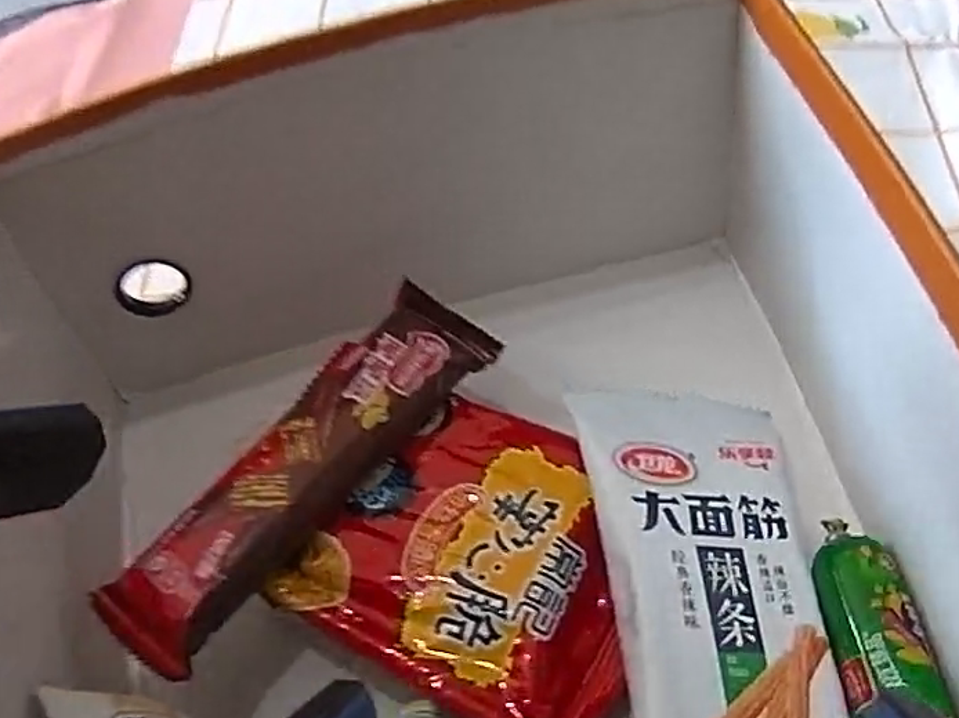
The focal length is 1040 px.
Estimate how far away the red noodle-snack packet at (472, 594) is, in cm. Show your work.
Real span ~ 7.6 cm
Edge pixels: (415, 685), (570, 438)
Apparent span = sqrt((570 - 415)**2 + (685 - 438)**2) = 292 px
Depth = focal length * real span / apparent span = 1040 * 7.6 / 292 = 27.1 cm
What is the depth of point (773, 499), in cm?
27.4
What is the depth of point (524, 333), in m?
0.317
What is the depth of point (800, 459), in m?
0.294
